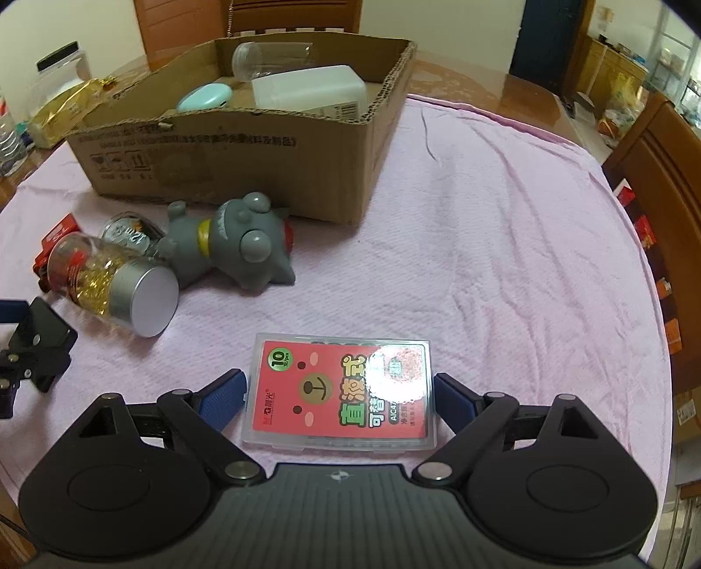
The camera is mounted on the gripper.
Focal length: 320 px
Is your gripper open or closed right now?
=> Open, with the jaws apart
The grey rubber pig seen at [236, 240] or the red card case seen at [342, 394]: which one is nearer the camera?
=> red card case
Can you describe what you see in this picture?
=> Your gripper's jaws are on either side of a flat case with a red label on a pink cloth, with a grey animal figure, a jar lying on its side and a cardboard box holding several items beyond it.
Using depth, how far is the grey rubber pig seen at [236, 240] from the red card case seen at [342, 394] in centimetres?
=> 8.8
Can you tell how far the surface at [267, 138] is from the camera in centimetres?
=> 15.2
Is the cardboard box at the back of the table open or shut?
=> The cardboard box is open at the top.
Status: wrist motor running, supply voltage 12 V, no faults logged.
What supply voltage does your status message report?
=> My status message reports a supply voltage of 12 V.
